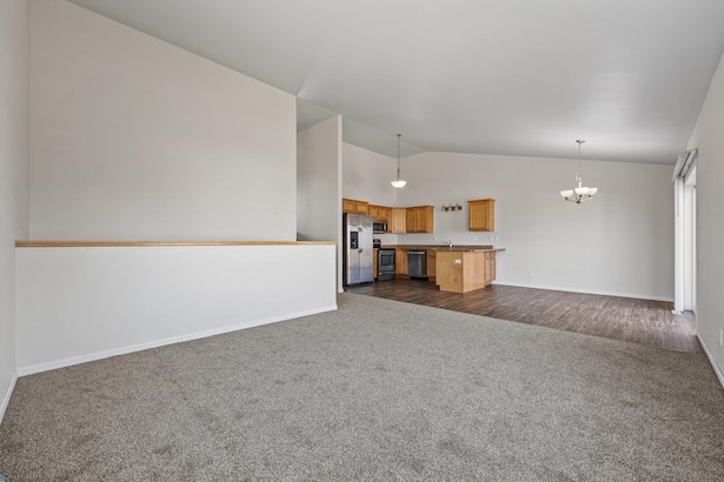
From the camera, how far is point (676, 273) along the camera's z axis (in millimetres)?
4791

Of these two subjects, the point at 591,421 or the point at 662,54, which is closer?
the point at 591,421

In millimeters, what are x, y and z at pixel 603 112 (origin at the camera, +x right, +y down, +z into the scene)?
(2757, -1474, 3728)

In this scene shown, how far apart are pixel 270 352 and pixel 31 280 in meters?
1.96

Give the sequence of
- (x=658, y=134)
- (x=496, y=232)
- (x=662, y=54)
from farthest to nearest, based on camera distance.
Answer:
(x=496, y=232)
(x=658, y=134)
(x=662, y=54)

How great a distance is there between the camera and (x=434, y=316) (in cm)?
436

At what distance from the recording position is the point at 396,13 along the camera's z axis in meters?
2.78

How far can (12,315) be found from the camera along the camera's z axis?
231 centimetres

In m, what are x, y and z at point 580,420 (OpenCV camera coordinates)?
(1.27, 1.04, 1.88)

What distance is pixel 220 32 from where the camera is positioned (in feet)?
11.9

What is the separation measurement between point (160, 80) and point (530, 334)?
17.4ft

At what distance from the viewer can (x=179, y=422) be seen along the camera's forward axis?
1804mm

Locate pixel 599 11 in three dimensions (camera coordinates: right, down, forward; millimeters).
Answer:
(1591, -1541, 2186)

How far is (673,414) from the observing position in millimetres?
1963

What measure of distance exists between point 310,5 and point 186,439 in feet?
11.3

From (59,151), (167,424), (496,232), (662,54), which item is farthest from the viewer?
(496,232)

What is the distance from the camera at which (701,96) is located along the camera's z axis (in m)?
3.07

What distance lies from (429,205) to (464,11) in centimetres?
647

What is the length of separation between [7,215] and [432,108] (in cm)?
475

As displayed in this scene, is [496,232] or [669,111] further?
[496,232]

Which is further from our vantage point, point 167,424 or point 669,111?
point 669,111

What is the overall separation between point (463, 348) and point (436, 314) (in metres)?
1.38

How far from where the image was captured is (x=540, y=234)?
7.10 meters
